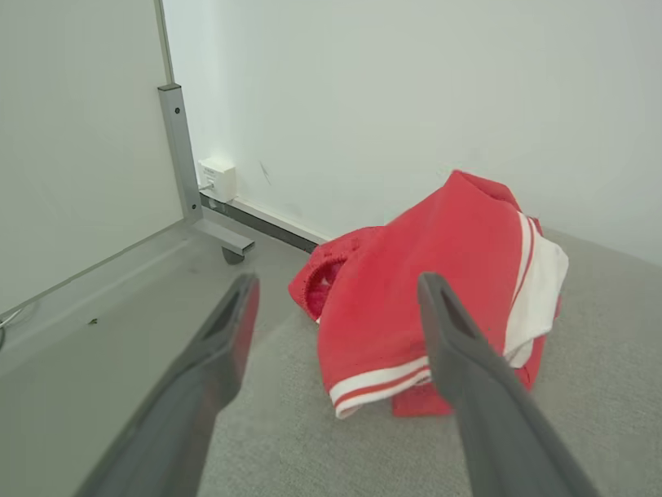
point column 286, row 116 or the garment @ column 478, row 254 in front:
the garment @ column 478, row 254
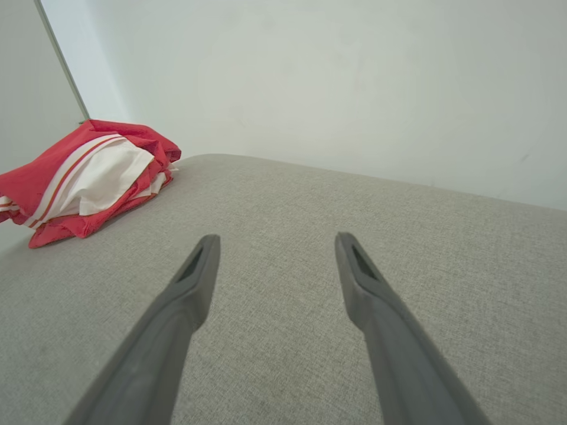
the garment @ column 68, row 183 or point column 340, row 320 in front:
point column 340, row 320
